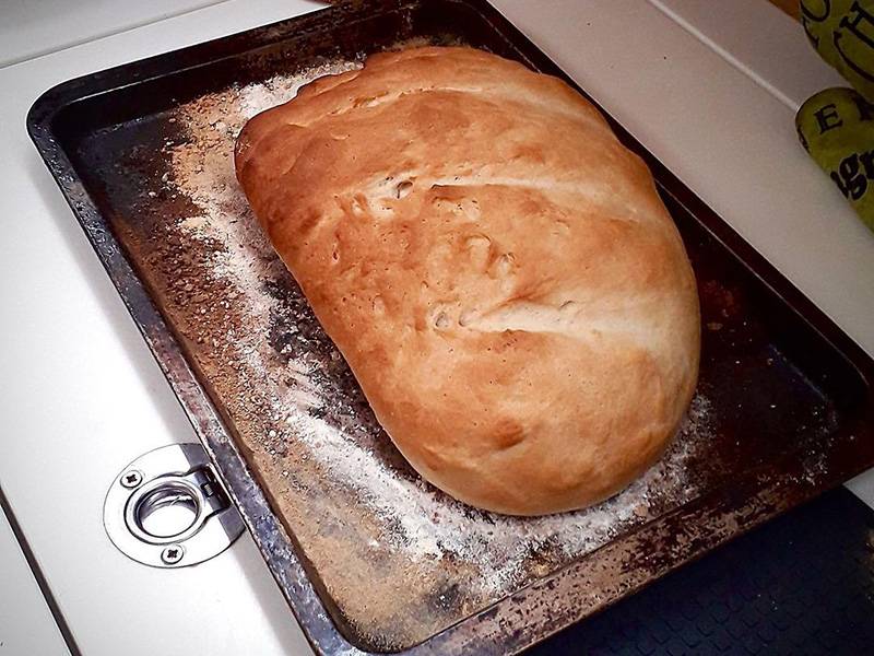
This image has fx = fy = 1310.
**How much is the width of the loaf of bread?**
roughly 6.6 inches

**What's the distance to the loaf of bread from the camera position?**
roughly 24.1 inches

